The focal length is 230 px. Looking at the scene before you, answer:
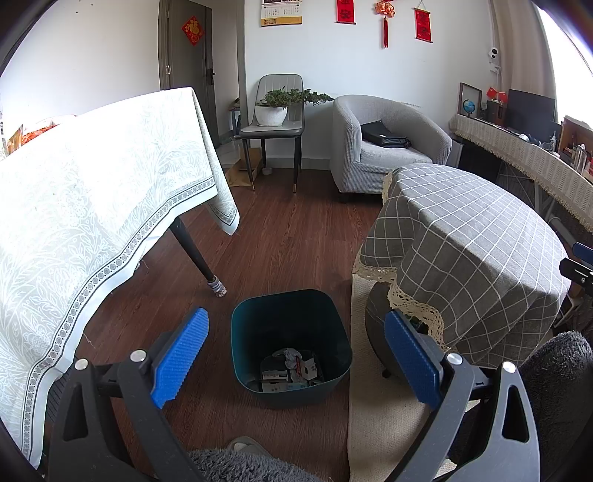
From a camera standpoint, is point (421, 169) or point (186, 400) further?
point (186, 400)

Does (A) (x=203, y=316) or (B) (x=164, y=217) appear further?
(B) (x=164, y=217)

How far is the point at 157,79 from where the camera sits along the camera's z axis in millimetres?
1405

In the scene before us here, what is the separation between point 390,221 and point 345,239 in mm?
718

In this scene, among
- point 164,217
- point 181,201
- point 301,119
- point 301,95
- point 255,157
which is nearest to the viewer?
point 164,217

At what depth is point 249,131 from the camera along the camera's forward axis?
130.8 cm

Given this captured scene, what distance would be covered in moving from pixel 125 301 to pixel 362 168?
137.2 centimetres

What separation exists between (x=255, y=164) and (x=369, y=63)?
1241 mm

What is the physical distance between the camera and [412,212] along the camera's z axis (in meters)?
0.341

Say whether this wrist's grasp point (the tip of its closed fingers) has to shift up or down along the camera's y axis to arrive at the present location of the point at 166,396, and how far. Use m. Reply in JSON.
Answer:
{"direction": "down", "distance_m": 0.021}

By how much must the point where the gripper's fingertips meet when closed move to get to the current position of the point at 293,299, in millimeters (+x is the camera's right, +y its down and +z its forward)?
(-3, 90, 385)

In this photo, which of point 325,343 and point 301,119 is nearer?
point 325,343

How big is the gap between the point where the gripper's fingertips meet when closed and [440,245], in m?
0.256

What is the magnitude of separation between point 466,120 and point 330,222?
1.400 metres

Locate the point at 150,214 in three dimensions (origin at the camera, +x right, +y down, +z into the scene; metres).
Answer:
(-0.280, -0.060, 0.376)

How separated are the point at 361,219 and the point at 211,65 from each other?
258.0 centimetres

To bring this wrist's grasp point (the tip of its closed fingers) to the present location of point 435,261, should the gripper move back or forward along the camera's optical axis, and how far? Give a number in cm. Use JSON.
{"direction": "forward", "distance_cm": 15.3}

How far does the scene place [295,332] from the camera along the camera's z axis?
603mm

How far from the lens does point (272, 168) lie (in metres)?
1.896

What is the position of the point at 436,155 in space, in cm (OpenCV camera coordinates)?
(85.5, -54.2, 110.6)

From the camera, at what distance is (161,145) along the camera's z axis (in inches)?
14.44

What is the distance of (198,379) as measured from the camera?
57.6cm

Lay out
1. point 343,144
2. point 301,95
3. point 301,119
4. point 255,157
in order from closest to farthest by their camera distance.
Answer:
point 343,144 < point 301,95 < point 301,119 < point 255,157

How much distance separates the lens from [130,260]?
12.41 inches

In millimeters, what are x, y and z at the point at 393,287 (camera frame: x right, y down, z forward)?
(170, 71, 361)

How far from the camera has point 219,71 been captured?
2.055m

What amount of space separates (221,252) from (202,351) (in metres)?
0.511
